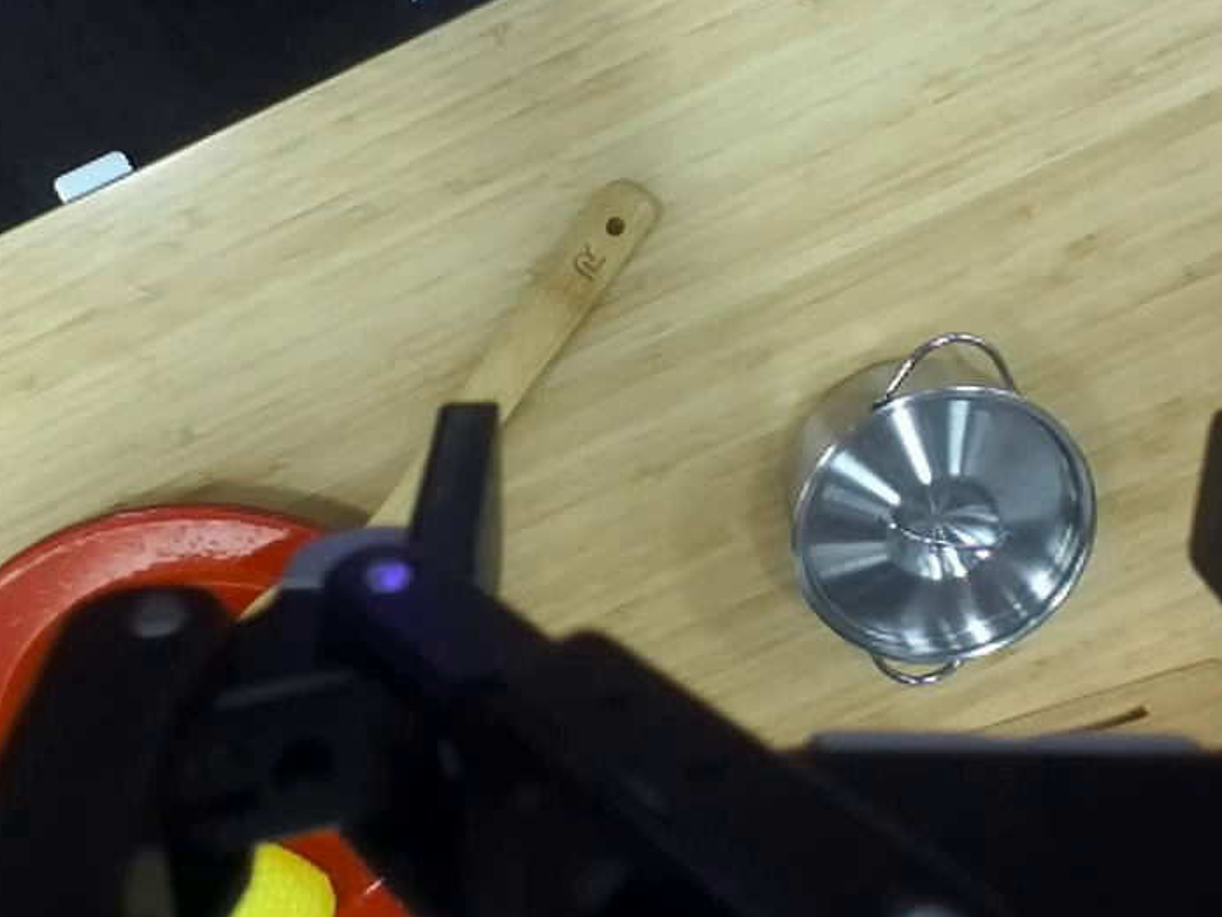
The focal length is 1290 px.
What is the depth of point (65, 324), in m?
0.520
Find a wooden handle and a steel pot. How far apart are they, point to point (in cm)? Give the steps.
Wooden handle: pixel (608, 231), depth ≈ 51.7 cm
Steel pot: pixel (943, 489), depth ≈ 50.0 cm
Offset in the image plane ≈ 16.5 cm
Depth offset = 51.7 - 50.0 = 1.7 cm
Straight-line distance = sqrt(offset in the image plane^2 + depth offset^2) = sqrt(16.5^2 + 1.7^2) = 16.6 cm
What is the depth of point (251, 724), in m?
0.109
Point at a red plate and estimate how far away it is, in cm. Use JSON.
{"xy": [209, 547], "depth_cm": 53.1}
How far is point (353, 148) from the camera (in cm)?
50.7
